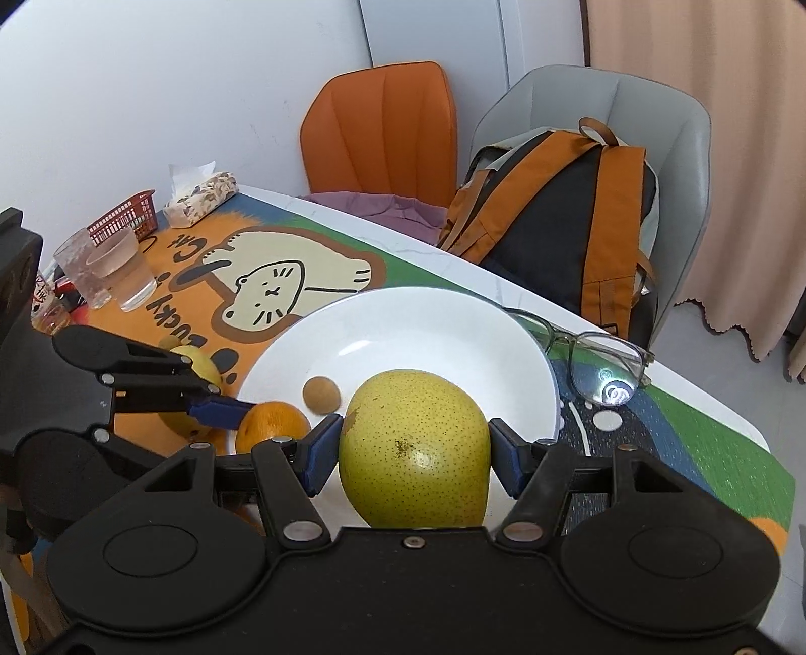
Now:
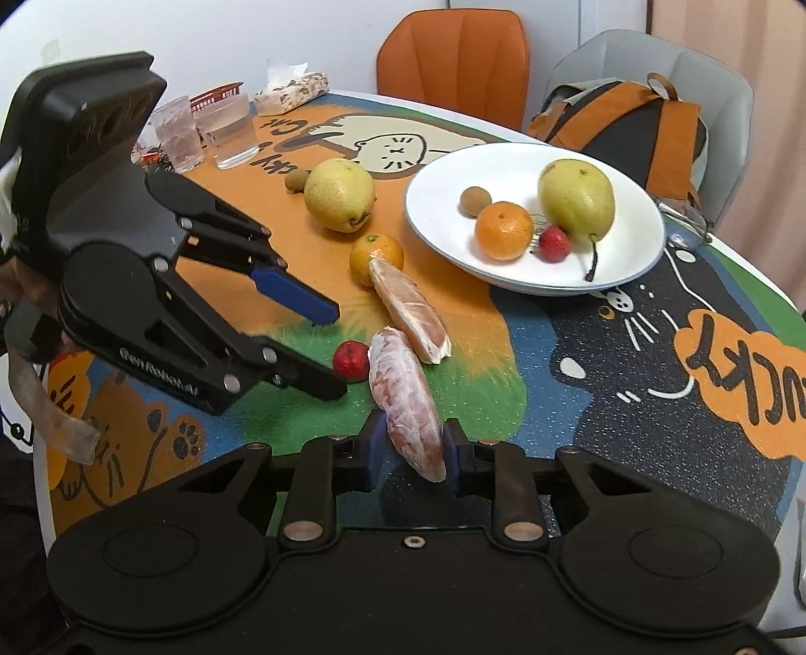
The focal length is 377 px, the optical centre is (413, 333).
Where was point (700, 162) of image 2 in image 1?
[650, 219]
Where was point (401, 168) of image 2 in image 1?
[269, 322]
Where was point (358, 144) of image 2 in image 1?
[239, 281]
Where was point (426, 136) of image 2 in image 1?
[308, 263]
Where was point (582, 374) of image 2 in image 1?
hidden
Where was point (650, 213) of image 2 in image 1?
[543, 394]
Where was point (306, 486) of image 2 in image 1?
on the gripper
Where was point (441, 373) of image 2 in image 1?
hidden
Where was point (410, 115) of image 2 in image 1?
[302, 227]
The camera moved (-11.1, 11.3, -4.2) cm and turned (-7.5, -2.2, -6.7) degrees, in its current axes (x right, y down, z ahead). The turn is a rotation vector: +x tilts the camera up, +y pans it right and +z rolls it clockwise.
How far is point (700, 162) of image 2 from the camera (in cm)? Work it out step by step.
In image 1: (650, 219)
Lens distortion: too large to triangulate
Depth by eye: about 43.6 cm
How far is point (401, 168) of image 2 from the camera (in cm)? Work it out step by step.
In image 1: (269, 322)
Lens distortion: too large to triangulate
Depth by eye: about 39.8 cm
